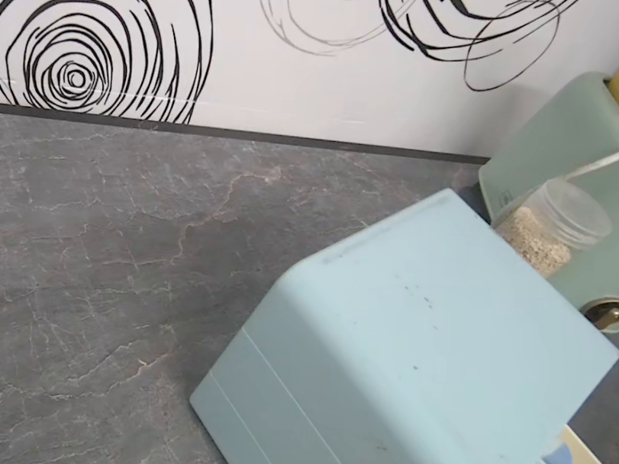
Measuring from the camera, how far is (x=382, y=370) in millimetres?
261

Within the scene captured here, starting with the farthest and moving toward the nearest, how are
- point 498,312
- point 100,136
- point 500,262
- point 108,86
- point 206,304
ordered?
point 108,86 → point 100,136 → point 206,304 → point 500,262 → point 498,312

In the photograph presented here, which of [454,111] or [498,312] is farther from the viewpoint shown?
[454,111]

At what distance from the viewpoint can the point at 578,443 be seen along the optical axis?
15.48 inches

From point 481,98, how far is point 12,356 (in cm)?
70.8

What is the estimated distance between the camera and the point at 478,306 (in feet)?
1.07

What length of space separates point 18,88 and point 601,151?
58.3cm

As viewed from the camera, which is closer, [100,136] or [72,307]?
[72,307]

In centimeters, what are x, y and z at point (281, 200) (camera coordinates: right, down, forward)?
(-3.5, -3.1, 57.6)

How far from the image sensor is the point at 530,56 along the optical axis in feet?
2.67

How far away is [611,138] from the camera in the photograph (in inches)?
23.93

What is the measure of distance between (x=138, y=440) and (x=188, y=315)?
0.11 metres

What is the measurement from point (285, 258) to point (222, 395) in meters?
0.21

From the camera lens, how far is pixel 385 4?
0.65m

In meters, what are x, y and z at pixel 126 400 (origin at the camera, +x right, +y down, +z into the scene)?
(-0.131, 0.116, 0.349)

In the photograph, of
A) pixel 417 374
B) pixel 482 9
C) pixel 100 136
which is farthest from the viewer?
pixel 482 9

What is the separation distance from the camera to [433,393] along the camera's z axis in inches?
10.51

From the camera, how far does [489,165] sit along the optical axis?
753mm

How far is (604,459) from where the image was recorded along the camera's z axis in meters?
0.56

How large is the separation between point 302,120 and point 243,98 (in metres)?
0.10

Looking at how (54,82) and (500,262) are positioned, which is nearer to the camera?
(500,262)

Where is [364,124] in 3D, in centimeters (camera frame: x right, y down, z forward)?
(6.3, -13.4, 76.1)

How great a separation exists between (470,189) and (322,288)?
539 millimetres
